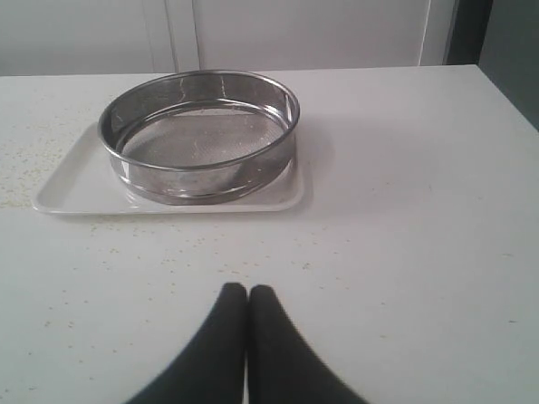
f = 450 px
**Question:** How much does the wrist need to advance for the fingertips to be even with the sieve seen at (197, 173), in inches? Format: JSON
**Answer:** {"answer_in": 10.3}

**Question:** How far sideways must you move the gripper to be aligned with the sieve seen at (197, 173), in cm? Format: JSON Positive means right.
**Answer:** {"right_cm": -4.0}

